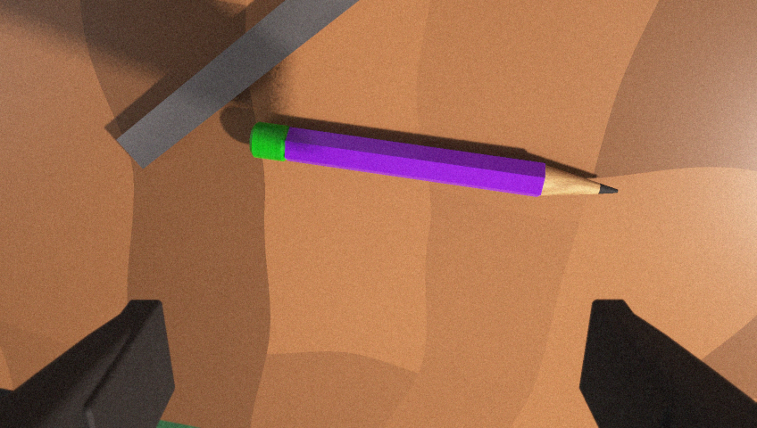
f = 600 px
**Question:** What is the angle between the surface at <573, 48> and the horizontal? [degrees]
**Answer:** 0

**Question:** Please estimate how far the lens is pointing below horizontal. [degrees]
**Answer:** 63

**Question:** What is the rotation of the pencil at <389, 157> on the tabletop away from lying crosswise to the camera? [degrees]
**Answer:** 6

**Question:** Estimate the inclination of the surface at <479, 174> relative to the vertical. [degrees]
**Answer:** 90

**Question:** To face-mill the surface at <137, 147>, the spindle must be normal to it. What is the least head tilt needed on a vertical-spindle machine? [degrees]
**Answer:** 0

